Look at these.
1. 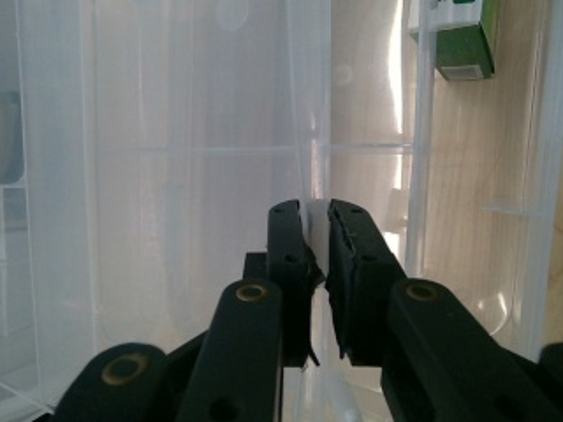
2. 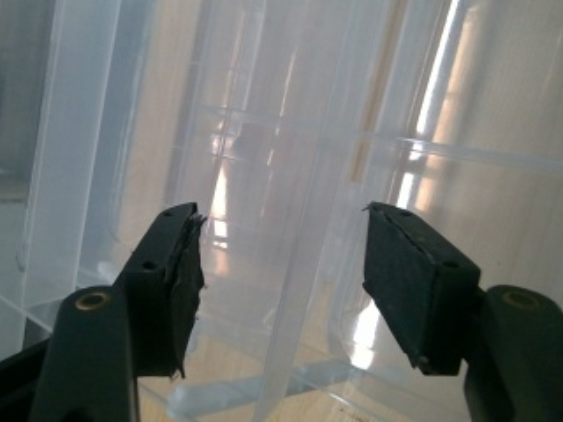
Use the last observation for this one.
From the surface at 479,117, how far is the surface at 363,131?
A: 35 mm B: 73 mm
B

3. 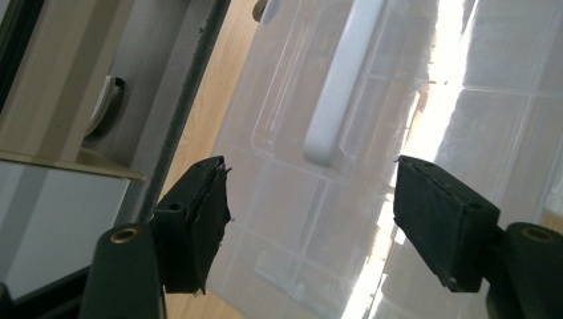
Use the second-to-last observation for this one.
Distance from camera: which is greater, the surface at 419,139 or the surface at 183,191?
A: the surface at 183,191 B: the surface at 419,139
A

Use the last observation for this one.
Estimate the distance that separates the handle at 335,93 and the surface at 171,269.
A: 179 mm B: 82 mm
B

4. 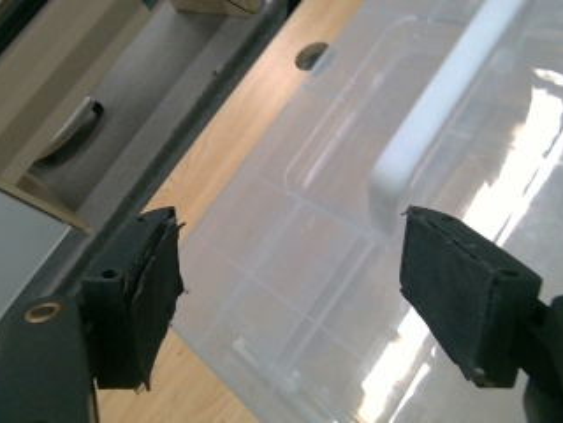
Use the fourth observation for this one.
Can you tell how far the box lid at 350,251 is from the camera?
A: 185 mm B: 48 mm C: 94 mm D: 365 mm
D

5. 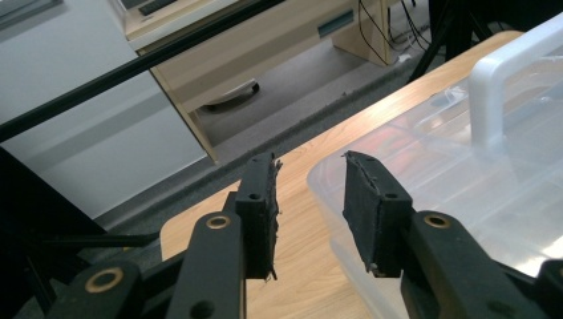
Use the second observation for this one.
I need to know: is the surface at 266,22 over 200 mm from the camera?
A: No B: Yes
B

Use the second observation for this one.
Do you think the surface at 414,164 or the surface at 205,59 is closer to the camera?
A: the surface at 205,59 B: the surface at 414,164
B

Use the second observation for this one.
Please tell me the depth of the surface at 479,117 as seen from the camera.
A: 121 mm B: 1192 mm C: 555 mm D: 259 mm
D

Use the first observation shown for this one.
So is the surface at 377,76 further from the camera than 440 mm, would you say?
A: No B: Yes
A

